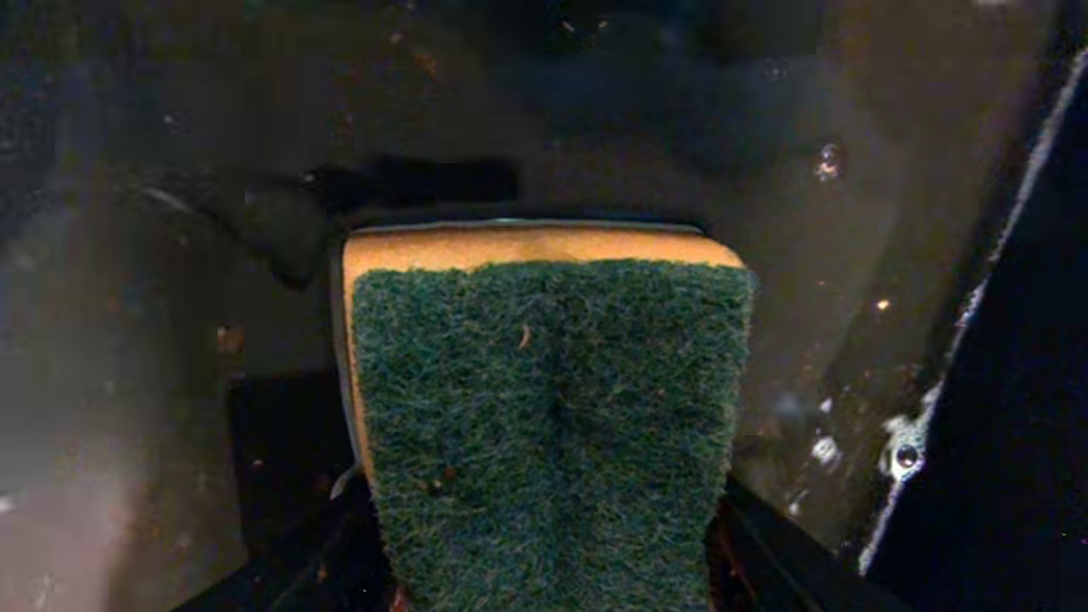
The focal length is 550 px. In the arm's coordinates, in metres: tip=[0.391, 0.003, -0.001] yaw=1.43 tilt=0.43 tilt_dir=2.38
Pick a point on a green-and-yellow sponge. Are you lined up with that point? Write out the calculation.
Green-and-yellow sponge: pixel (553, 408)
Spot straight below the gripper: (543, 502)
Error right in the image ≈ -0.003 m
Error up in the image ≈ 0.022 m
Image right, in the arm's axes = (cos(yaw), sin(yaw)) = (cos(1.43), sin(1.43)) = (0.140, 0.990)
Image up, in the arm's axes = (-sin(yaw), cos(yaw)) = (-0.990, 0.140)
Move = error right * image right + error up * image up = -0.003 * (0.140, 0.990) + 0.022 * (-0.990, 0.140) = (-0.022, 0.000) m
New position = tip + move = (0.391, 0.003) + (-0.022, 0.000) = (0.369, 0.003) m
Length of the move = sqrt((-0.022)^2 + 0.000^2) = 0.022 m
Lined up (within 0.02 m)? 0.022 >= 0.02, so no
